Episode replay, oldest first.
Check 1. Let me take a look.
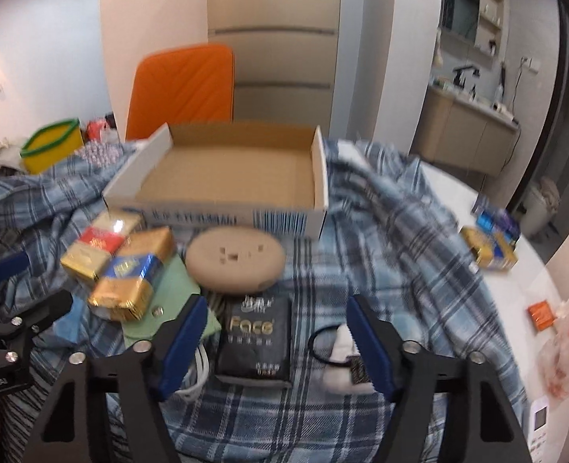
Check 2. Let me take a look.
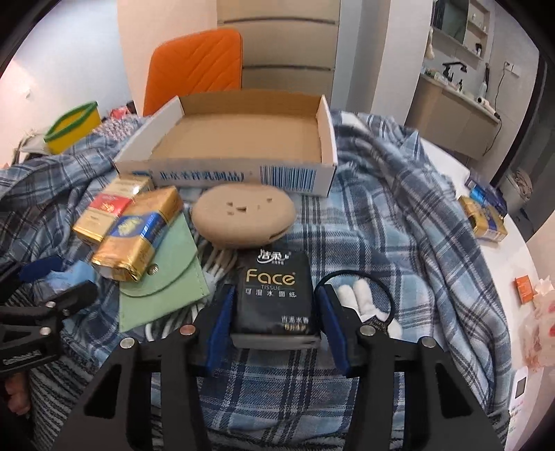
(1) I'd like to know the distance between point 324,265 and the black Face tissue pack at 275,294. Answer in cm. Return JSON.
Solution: {"answer_cm": 6.2}
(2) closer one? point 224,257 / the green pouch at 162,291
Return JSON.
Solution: {"answer": "green pouch at 162,291"}
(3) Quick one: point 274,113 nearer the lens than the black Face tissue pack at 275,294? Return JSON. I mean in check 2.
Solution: {"answer": false}
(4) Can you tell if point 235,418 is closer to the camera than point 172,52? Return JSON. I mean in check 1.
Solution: {"answer": true}
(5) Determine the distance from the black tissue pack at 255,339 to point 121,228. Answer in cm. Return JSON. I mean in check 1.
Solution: {"answer_cm": 16.8}
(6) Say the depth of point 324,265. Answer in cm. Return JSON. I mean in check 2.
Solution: {"answer_cm": 15.8}
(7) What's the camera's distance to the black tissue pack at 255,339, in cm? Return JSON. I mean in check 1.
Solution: {"answer_cm": 14.3}
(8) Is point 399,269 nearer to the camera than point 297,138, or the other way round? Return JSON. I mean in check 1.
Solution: {"answer": "point 399,269"}
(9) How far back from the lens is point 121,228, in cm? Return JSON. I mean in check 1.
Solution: {"answer_cm": 20.0}
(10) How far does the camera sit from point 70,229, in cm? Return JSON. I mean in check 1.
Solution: {"answer_cm": 20.2}
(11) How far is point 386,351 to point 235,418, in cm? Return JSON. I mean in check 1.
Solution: {"answer_cm": 11.4}
